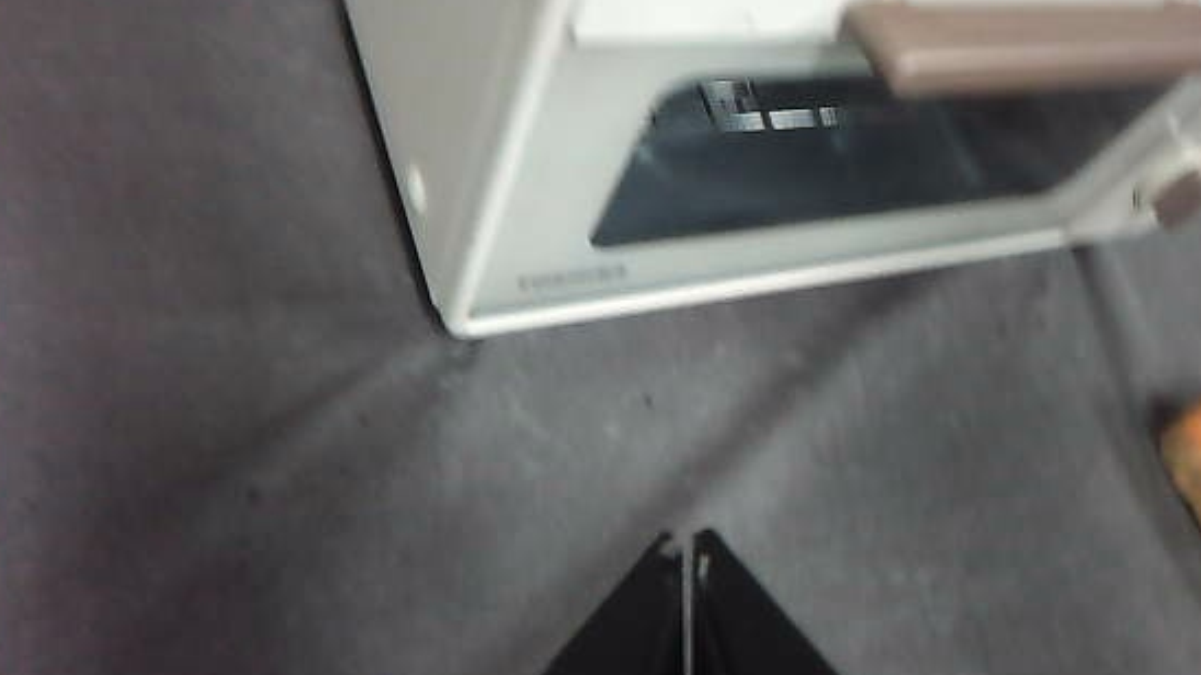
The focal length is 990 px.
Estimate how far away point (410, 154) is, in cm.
34.8
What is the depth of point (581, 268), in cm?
34.3
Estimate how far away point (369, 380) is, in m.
0.363
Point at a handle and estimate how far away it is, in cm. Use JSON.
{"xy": [932, 49], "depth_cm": 24.8}
